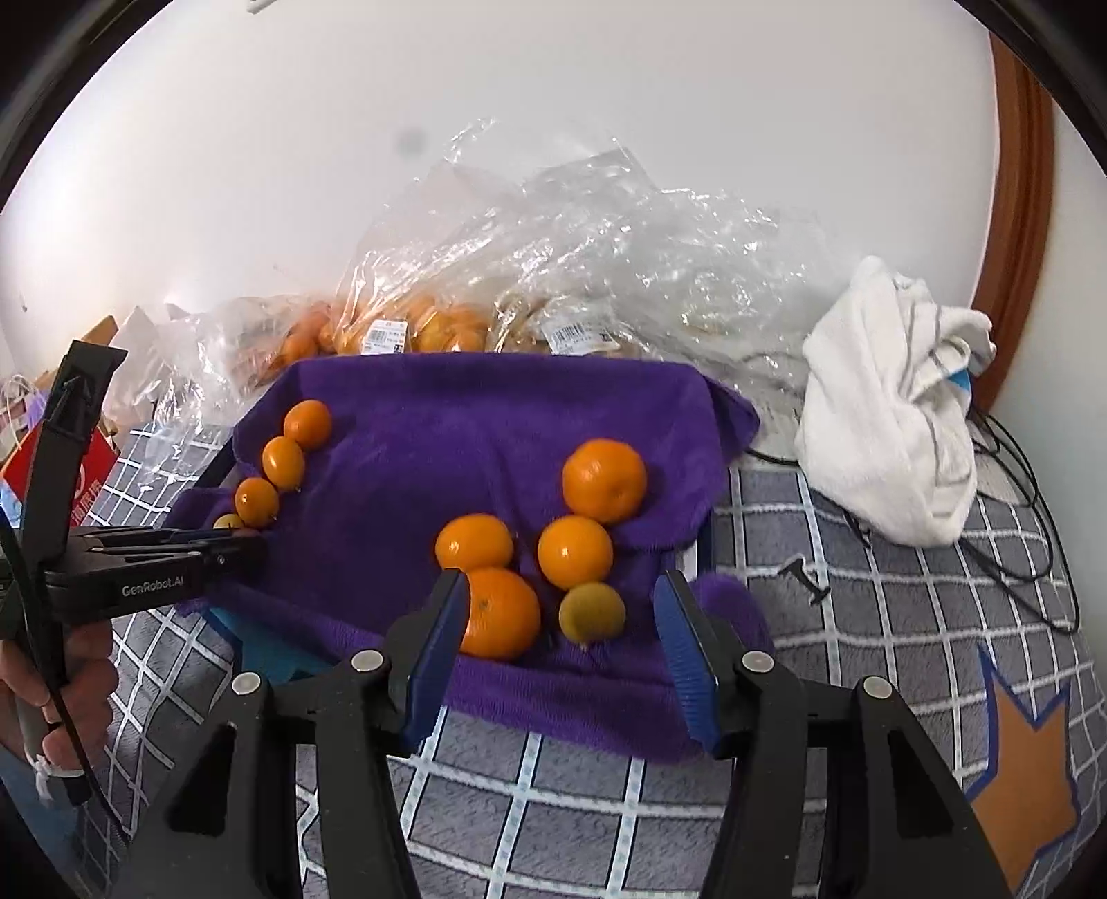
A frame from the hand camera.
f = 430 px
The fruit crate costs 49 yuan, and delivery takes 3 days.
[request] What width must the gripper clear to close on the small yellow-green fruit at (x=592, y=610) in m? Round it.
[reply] 0.03 m
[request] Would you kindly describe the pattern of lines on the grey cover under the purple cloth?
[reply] It has a checked grid of pale lines on a grey background.
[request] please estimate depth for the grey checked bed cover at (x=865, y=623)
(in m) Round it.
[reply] 0.16 m
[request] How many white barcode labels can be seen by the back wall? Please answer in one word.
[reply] Two
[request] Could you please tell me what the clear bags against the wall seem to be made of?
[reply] They seem to be made of thin, transparent plastic.
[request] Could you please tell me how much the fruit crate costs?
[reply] 49 yuan
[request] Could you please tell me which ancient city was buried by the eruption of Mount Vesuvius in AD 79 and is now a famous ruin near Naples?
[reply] Pompeii
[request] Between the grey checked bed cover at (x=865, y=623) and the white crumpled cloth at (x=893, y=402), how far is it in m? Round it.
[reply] 0.12 m
